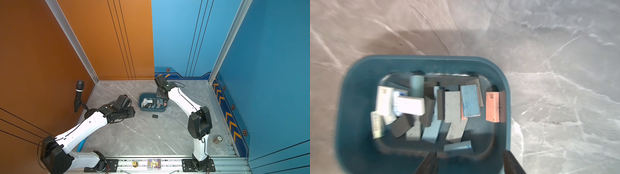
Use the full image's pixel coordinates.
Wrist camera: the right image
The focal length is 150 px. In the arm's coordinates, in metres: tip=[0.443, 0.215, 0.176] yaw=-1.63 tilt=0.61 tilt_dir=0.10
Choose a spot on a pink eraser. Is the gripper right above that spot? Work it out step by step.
Pink eraser: at (492, 107)
Where the gripper would land: (480, 122)
Offset right in the picture ≈ 0.020 m
Offset up in the picture ≈ 0.024 m
Picture right, in the arm's axes = (cos(yaw), sin(yaw)) = (cos(-1.63), sin(-1.63)) = (-0.059, -0.998)
Picture up, in the arm's axes = (-sin(yaw), cos(yaw)) = (0.998, -0.059)
Move = offset right × picture right + offset up × picture up = 0.020 × (-0.059, -0.998) + 0.024 × (0.998, -0.059) = (0.023, -0.021) m
Goal = tip + move = (0.443, 0.215) + (0.023, -0.021) = (0.466, 0.194) m
Distance to move = √(0.023² + (-0.021)²) = 0.031 m
Lined up (within 0.02 m)? 0.031 ≥ 0.02, so no
